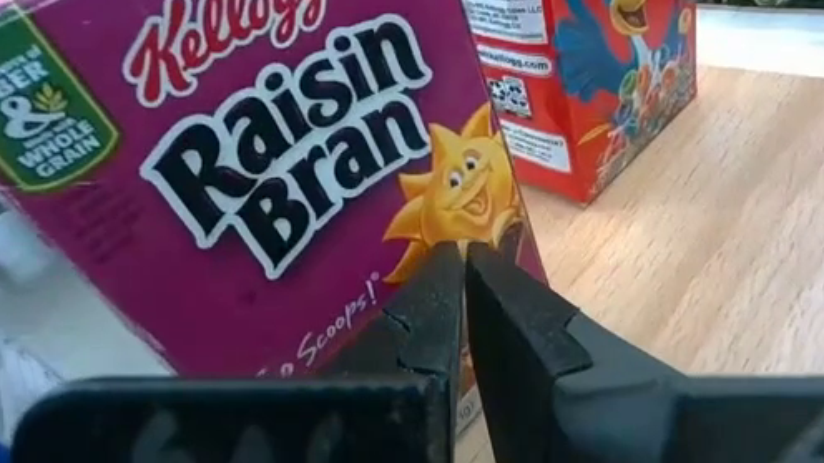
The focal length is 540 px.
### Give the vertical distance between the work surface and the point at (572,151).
2.4 centimetres.

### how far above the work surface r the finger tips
4.5 centimetres.

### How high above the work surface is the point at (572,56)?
5.3 centimetres.

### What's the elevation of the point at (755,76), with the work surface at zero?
0.0 centimetres.

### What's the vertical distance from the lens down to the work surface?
12.8 centimetres.

